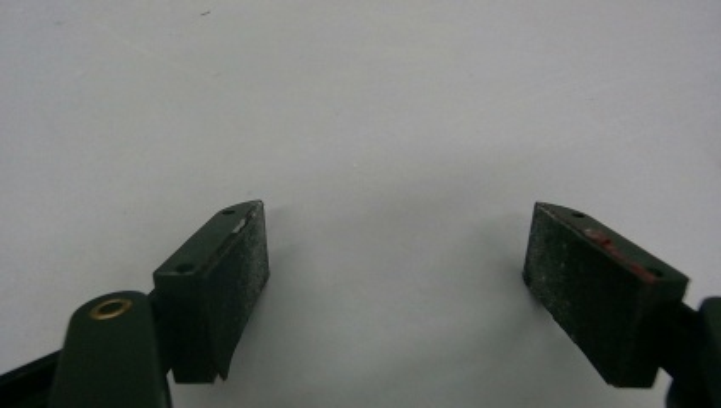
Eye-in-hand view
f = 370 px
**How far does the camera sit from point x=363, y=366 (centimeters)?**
The depth is 10.0 cm.

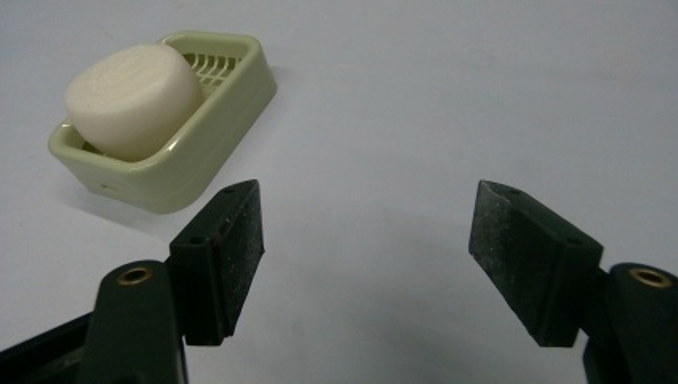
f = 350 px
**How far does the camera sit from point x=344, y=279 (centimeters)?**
The depth is 15.3 cm.

